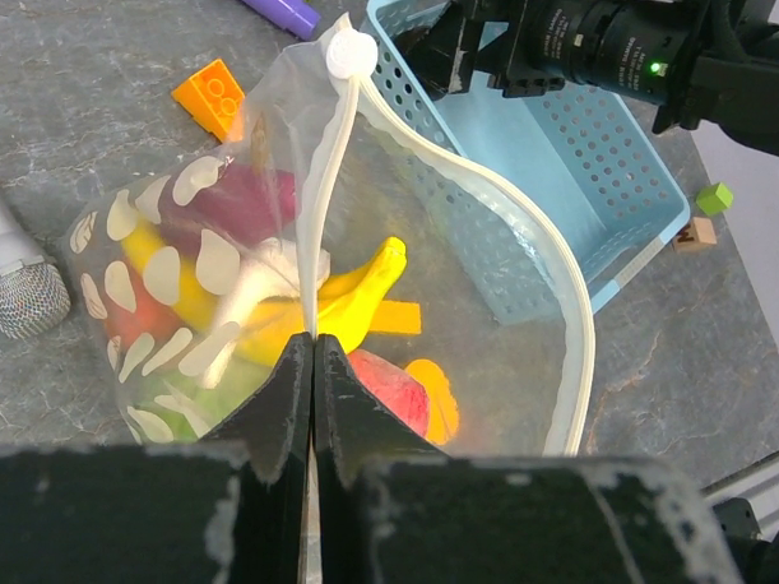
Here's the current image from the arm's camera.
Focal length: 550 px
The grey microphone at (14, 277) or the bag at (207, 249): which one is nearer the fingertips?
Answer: bag
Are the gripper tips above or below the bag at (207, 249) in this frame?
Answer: below
